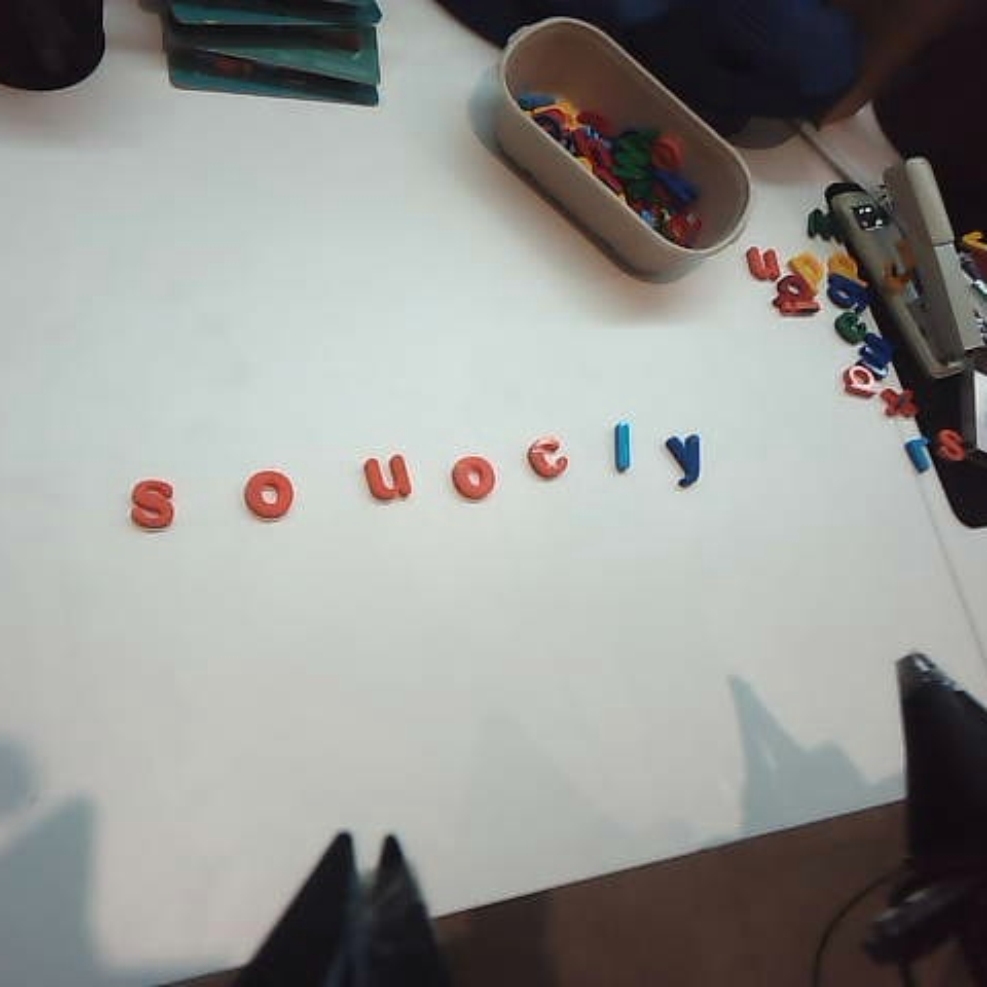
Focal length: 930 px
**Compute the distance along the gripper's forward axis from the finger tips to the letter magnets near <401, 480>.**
38.5 centimeters in the pointing direction.

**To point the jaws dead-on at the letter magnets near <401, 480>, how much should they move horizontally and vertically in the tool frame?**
You'd move 2.4 centimeters to the left and 16.0 centimeters down.

